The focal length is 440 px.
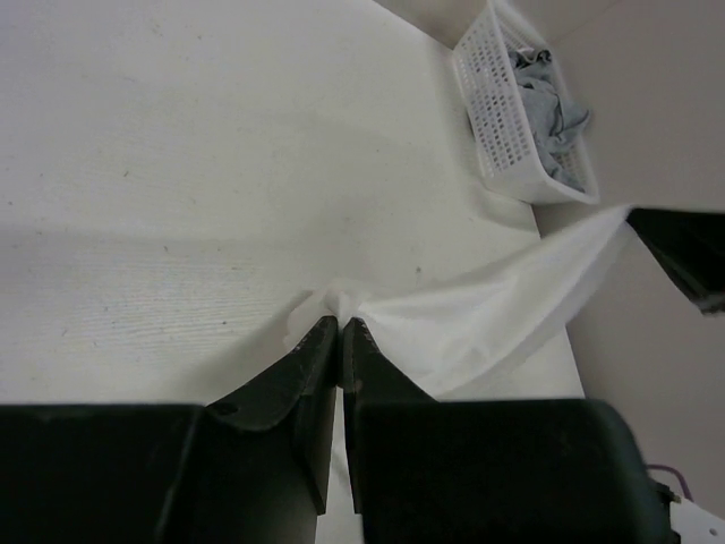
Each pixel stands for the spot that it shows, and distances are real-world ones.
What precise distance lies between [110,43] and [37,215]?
0.552ft

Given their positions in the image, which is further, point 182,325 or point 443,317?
point 182,325

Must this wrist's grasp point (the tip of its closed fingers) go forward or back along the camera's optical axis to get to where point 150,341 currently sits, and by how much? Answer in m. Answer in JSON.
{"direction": "forward", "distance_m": 0.168}

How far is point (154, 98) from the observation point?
1.231 feet

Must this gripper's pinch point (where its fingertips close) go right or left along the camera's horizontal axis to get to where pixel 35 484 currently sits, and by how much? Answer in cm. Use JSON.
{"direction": "left", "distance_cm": 1.8}

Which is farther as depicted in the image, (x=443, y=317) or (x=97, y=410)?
(x=443, y=317)

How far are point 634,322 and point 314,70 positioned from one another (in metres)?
0.654

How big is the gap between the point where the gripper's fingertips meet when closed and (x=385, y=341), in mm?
41

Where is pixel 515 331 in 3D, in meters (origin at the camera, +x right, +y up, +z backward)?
(0.083, -0.027, -0.226)

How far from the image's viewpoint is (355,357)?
0.345 feet

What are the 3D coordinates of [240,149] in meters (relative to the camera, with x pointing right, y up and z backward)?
(-0.108, 0.123, -0.420)

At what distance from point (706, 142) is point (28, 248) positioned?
0.875m

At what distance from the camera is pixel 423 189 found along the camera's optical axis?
0.604 meters

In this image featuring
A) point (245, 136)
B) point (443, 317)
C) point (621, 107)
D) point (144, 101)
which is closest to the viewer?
point (443, 317)

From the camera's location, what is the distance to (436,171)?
0.639 meters

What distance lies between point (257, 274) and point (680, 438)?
2.369 ft

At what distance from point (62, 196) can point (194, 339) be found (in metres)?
0.136

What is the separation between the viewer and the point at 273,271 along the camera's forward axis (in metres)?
0.405

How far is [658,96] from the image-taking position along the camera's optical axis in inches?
28.69

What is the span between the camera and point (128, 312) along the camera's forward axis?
0.314m

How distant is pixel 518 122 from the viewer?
0.658 metres

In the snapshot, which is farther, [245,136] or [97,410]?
[245,136]

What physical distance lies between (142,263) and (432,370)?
9.40 inches

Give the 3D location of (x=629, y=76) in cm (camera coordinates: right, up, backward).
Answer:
(48.1, 35.3, -76.4)

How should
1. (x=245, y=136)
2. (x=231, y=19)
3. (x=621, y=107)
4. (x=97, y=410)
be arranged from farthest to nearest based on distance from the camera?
(x=621, y=107) → (x=231, y=19) → (x=245, y=136) → (x=97, y=410)

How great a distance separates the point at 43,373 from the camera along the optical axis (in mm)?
272

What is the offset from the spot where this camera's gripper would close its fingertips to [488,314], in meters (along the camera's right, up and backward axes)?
(0.071, -0.001, -0.067)
